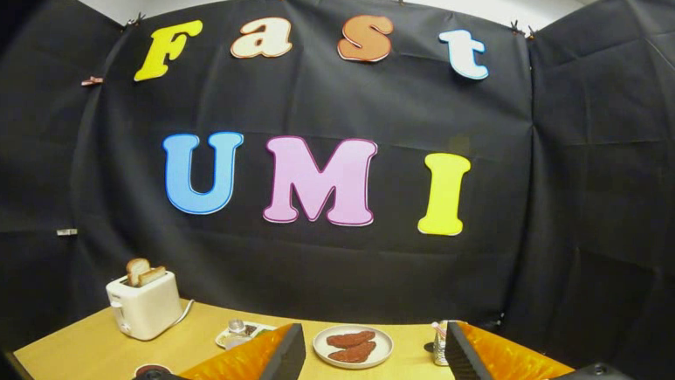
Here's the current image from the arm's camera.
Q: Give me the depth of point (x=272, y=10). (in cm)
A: 91.6 cm
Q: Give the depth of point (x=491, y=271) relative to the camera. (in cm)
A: 87.3 cm
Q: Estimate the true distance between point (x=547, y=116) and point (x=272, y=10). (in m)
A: 1.174 m
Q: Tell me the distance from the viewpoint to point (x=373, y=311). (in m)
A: 0.870 m
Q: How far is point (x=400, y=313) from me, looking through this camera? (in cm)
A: 86.9 cm
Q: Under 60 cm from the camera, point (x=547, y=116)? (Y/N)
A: N
